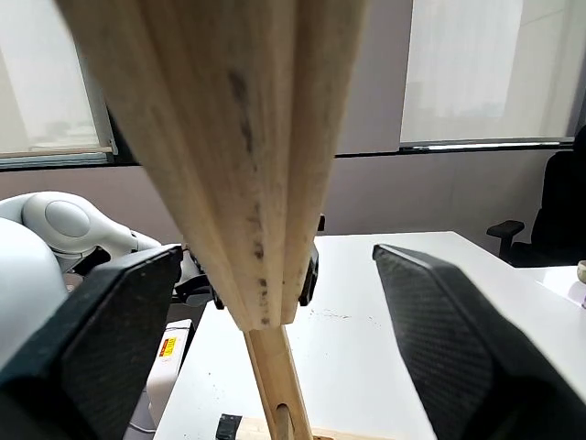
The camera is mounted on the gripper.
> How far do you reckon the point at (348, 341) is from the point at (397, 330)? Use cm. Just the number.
43.3
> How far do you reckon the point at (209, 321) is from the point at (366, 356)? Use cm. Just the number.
30.3
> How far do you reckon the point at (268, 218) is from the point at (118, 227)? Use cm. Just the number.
33.3
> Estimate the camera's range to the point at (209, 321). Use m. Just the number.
0.553
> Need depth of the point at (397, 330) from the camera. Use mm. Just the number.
89
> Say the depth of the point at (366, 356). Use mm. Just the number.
455
